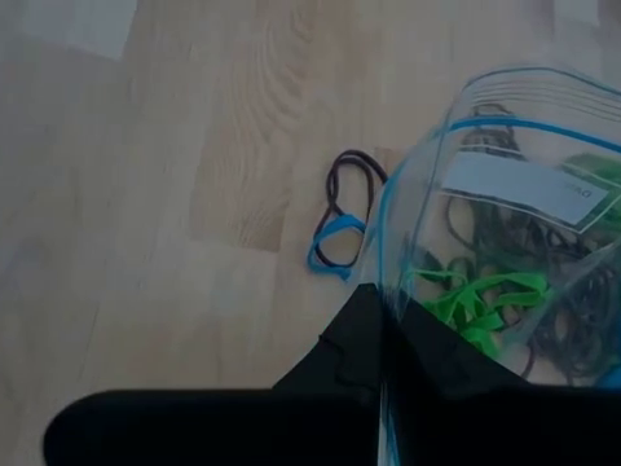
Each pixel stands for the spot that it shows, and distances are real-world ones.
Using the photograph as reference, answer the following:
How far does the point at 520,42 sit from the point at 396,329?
274mm

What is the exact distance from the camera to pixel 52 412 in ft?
0.531

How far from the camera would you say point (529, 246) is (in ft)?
0.763

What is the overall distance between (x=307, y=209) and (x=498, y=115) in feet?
0.460

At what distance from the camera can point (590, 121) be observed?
0.276m

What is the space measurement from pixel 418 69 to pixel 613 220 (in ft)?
0.514

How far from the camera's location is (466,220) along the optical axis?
228 mm

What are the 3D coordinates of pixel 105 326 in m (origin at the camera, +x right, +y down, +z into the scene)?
(-0.082, 0.038, 0.173)

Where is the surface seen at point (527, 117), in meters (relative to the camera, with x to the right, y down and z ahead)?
(0.139, -0.074, 0.260)

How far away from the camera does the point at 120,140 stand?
191 mm

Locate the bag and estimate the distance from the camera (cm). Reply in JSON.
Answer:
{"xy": [568, 221], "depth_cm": 24.4}

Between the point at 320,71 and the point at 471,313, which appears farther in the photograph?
the point at 320,71

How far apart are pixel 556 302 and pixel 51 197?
257mm

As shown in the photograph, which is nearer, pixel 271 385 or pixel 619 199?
pixel 271 385

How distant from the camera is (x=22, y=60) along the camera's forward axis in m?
0.188

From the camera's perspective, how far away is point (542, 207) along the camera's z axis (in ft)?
0.798

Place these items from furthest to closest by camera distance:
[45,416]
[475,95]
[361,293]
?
[475,95], [45,416], [361,293]

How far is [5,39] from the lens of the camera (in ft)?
0.616
